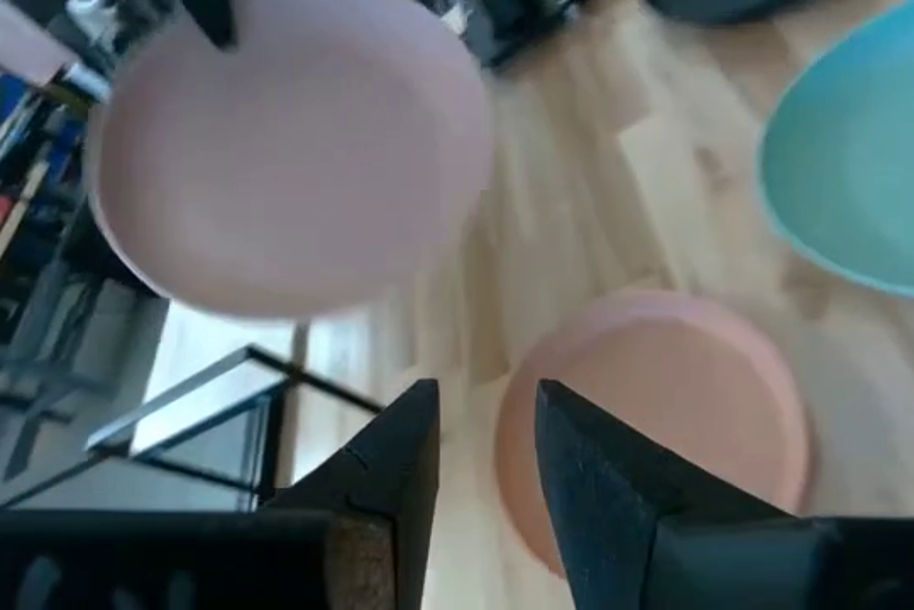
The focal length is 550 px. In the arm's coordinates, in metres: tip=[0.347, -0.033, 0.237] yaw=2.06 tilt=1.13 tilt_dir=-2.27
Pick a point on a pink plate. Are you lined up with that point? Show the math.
Pink plate: at (674, 365)
Where the gripper would land, going straight down: (784, 587)
Error right in the image: about -0.019 m
Error up in the image: about 0.130 m
Image right, in the arm's axes = (cos(yaw), sin(yaw)) = (cos(2.06), sin(2.06)) = (-0.470, 0.883)
Image up, in the arm's axes = (-sin(yaw), cos(yaw)) = (-0.883, -0.470)
Move = error right * image right + error up * image up = -0.019 * (-0.470, 0.883) + 0.130 * (-0.883, -0.470) = (-0.106, -0.078) m
Goal = tip + move = (0.347, -0.033) + (-0.106, -0.078) = (0.241, -0.111) m
Length of the move = sqrt((-0.106)^2 + (-0.078)^2) = 0.132 m
Lined up (within 0.02 m)? 0.132 >= 0.02, so no
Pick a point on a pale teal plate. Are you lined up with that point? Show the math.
Pale teal plate: at (870, 153)
Where the gripper would land, going straight down: (784, 587)
Error right in the image: about 0.126 m
Error up in the image: about 0.220 m
Image right, in the arm's axes = (cos(yaw), sin(yaw)) = (cos(2.06), sin(2.06)) = (-0.470, 0.883)
Image up, in the arm's axes = (-sin(yaw), cos(yaw)) = (-0.883, -0.470)
Move = error right * image right + error up * image up = 0.126 * (-0.470, 0.883) + 0.220 * (-0.883, -0.470) = (-0.253, 0.008) m
Goal = tip + move = (0.347, -0.033) + (-0.253, 0.008) = (0.094, -0.025) m
Length of the move = sqrt((-0.253)^2 + 0.008^2) = 0.253 m
Lined up (within 0.02 m)? 0.253 >= 0.02, so no
